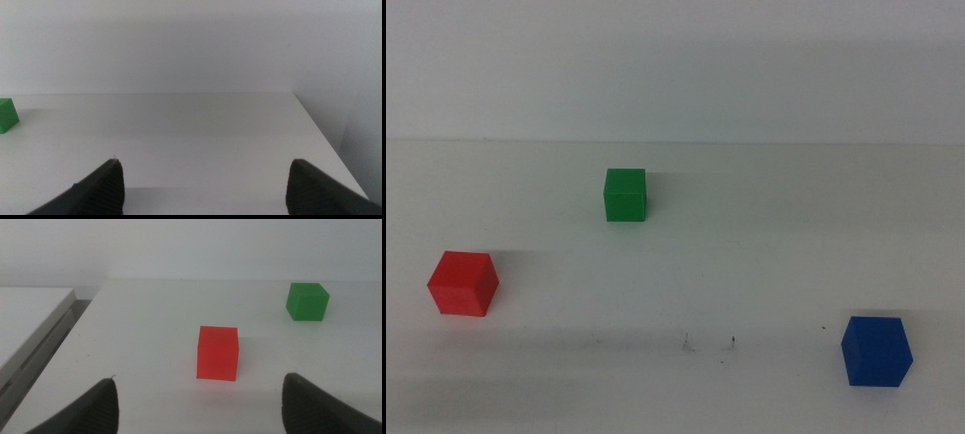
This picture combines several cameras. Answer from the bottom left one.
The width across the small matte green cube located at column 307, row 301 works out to 0.070 m.
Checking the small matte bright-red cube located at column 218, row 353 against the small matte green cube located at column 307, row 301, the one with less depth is the small matte bright-red cube.
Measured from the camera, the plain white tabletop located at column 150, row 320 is 0.477 m away.
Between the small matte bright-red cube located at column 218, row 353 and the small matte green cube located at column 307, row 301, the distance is 0.224 m.
